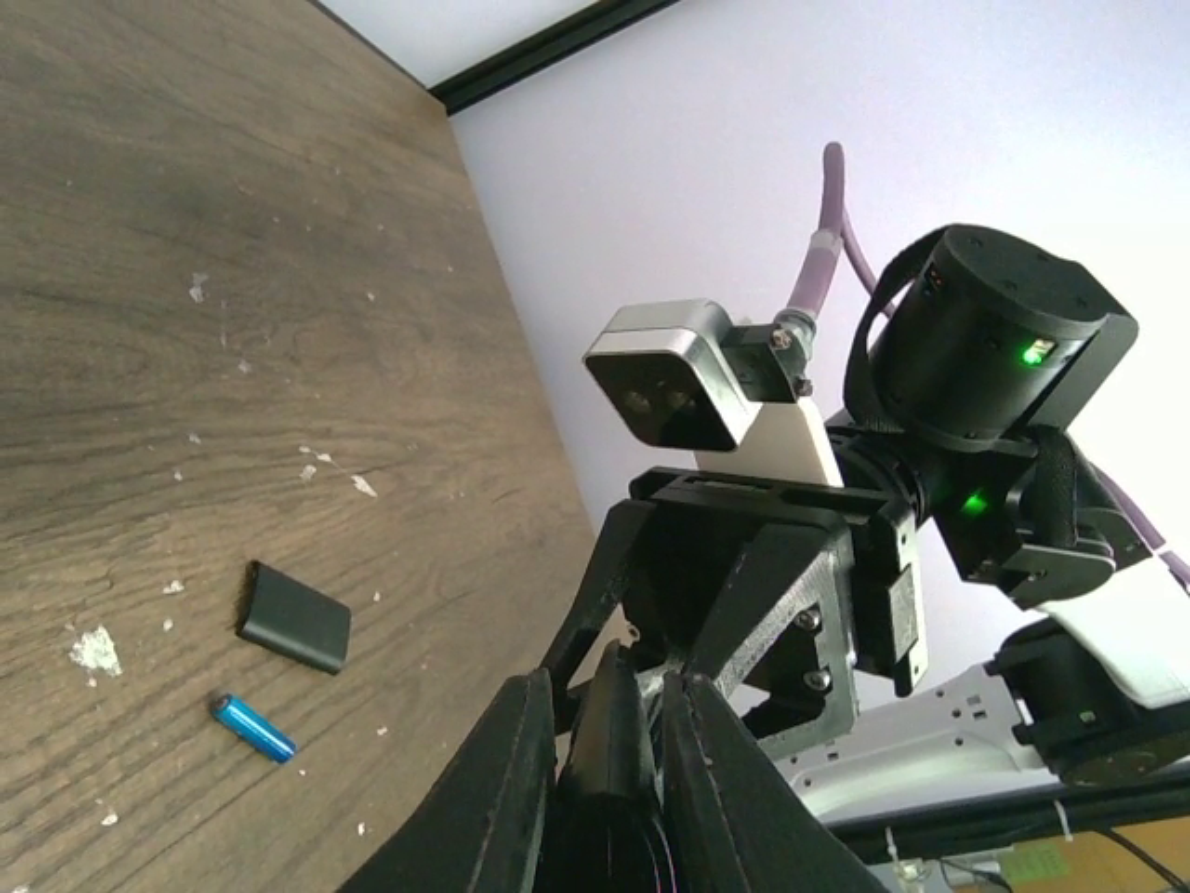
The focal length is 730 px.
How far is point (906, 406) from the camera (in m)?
0.253
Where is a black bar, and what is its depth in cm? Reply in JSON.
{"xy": [990, 823], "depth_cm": 80.4}
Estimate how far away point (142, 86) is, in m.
0.390
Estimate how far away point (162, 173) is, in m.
0.384
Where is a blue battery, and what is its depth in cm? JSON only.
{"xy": [229, 707], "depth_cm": 30.7}
